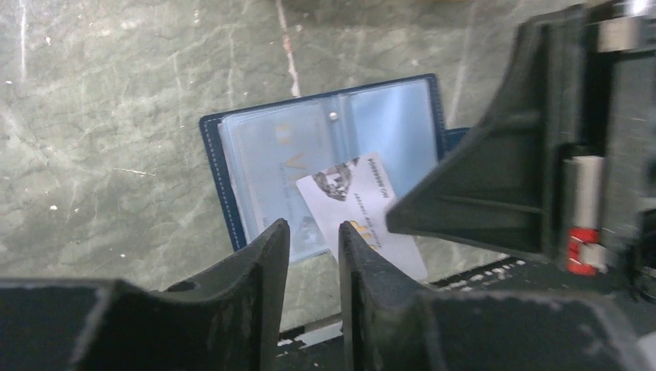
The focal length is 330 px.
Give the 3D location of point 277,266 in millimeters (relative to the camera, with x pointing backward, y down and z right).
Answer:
(-110, 26, -16)

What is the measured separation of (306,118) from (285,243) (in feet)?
0.33

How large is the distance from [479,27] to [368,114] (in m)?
0.11

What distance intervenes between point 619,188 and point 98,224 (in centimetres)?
24.9

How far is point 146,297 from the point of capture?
1.49 inches

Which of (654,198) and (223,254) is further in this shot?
(223,254)

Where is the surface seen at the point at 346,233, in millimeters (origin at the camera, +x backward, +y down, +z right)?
(-123, 17, 7)

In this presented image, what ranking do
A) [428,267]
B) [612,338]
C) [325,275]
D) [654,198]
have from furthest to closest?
1. [428,267]
2. [325,275]
3. [654,198]
4. [612,338]

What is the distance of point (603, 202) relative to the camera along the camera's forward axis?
12.1cm

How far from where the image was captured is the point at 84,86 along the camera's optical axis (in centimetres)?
18.0

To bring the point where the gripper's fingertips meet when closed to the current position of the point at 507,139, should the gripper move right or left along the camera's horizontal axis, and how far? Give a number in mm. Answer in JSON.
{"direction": "right", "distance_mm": 84}

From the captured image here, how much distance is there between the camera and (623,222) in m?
0.12

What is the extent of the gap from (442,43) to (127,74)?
0.657ft

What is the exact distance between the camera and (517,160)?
0.14 m

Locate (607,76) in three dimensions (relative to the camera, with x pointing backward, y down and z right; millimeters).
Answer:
(-112, -38, 96)

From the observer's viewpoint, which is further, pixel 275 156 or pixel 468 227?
pixel 275 156

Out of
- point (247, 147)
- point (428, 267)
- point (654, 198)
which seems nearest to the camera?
point (654, 198)

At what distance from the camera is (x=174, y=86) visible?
0.19 meters

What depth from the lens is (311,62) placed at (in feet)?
0.69

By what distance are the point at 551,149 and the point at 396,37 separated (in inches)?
5.19

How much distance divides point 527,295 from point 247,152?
0.18m

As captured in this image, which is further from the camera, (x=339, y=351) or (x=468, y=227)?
(x=339, y=351)

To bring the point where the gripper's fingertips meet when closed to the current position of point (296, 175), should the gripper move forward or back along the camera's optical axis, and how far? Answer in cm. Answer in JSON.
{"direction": "forward", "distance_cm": 5.6}

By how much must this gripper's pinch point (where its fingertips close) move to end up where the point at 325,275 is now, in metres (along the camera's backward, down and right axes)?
(-0.085, 0.044, 0.005)

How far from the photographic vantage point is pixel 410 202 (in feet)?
0.59

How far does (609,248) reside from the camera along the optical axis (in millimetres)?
124

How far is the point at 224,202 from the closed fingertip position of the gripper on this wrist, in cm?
8.0
